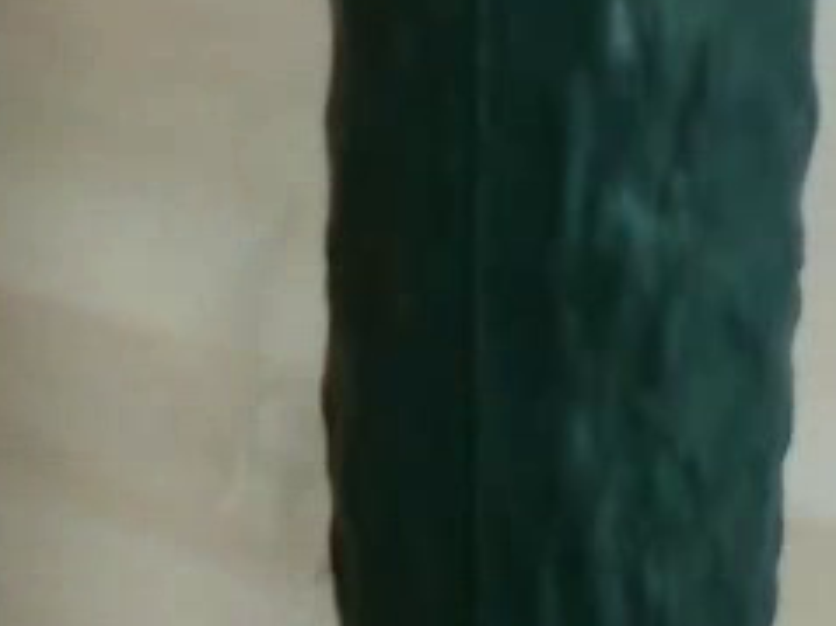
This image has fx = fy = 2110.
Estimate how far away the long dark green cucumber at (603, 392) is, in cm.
14.1
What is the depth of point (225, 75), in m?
0.30
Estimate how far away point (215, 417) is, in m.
0.30
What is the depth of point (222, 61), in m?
0.30
